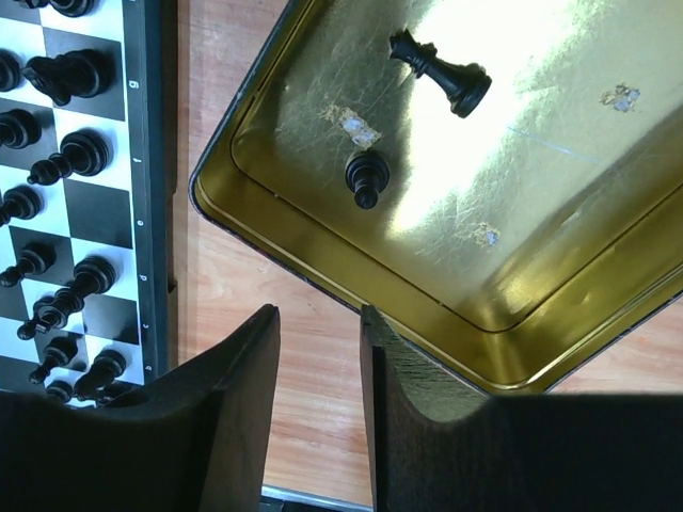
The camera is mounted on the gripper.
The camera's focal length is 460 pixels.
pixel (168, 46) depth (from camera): 18.2 centimetres
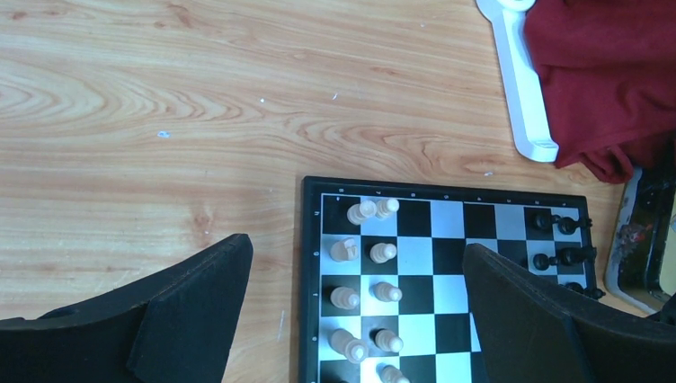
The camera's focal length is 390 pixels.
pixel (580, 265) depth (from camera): 35.5 centimetres
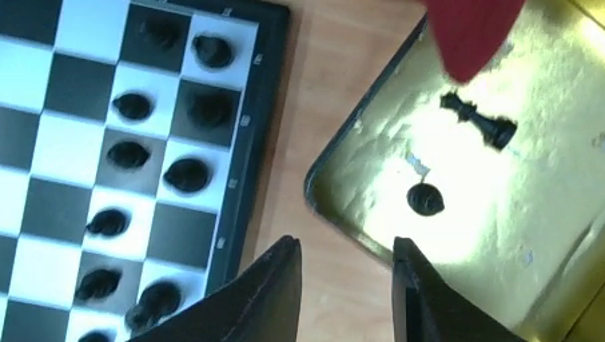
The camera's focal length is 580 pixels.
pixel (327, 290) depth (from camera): 31.6 centimetres
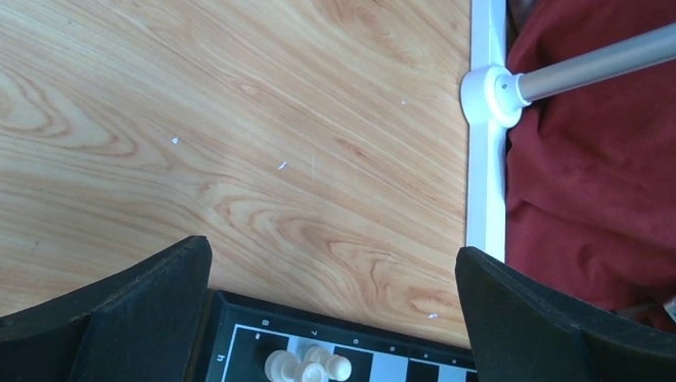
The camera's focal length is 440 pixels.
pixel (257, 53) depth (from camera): 26.1 centimetres
